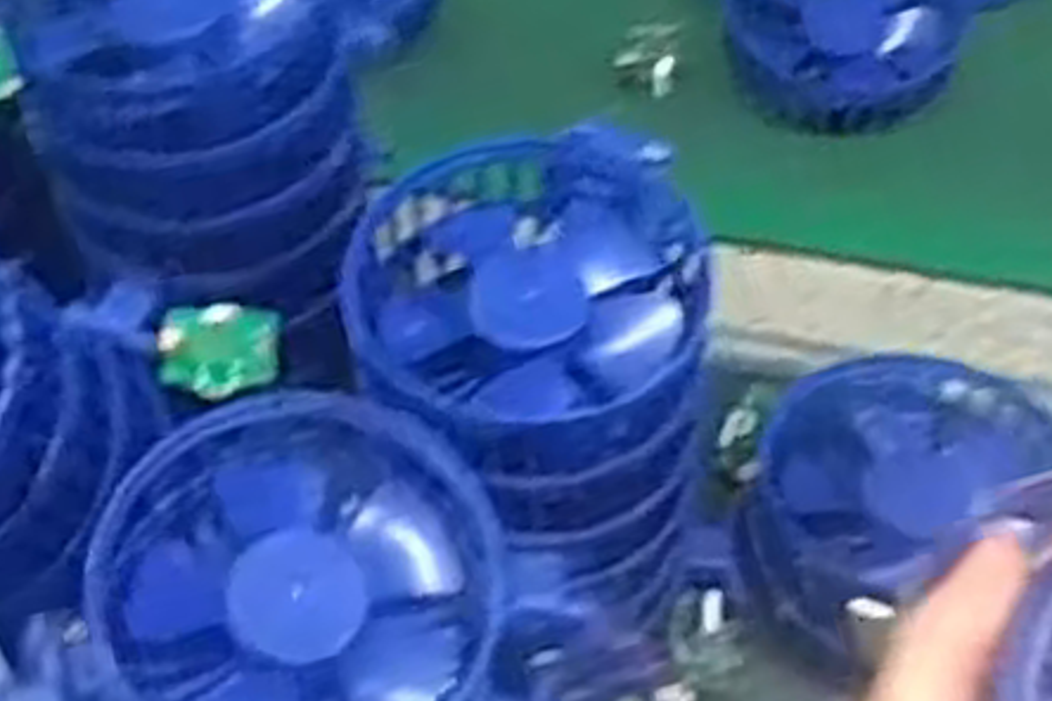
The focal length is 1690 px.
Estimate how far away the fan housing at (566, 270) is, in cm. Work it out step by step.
Opposite edges: (344, 275), (710, 275)
Actual size ≈ 9.3 cm
Apparent size = 710 - 344 = 366 px
Distance from the camera = focal length · actual size / apparent size = 1690 · 9.3 / 366 = 42.9 cm
